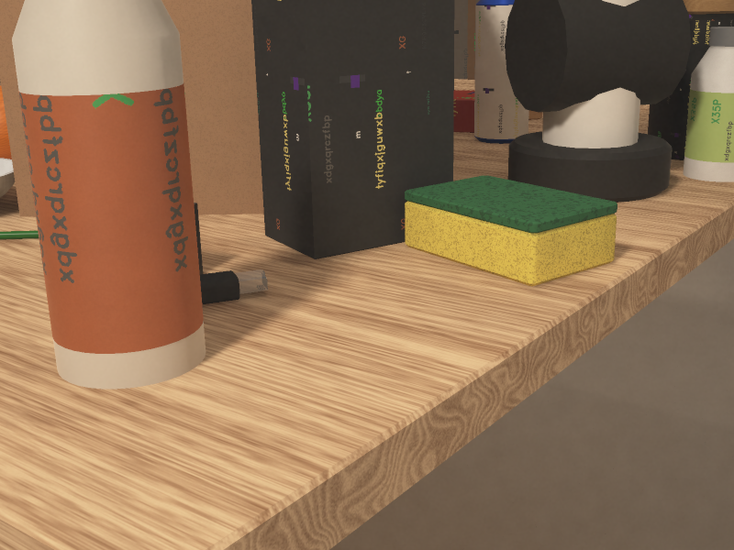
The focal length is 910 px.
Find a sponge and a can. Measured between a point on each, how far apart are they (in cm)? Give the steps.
Sponge: at (511, 227), depth ≈ 46.6 cm
Can: at (493, 79), depth ≈ 86.1 cm
Offset in the image plane ≈ 16.8 cm
Depth offset = 86.1 - 46.6 = 39.5 cm
Distance = √(offset in the image plane² + depth offset²) = √(16.8² + 39.5²) = 42.9 cm
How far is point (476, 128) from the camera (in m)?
0.890
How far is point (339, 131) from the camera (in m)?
0.507
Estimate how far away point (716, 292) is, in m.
2.610
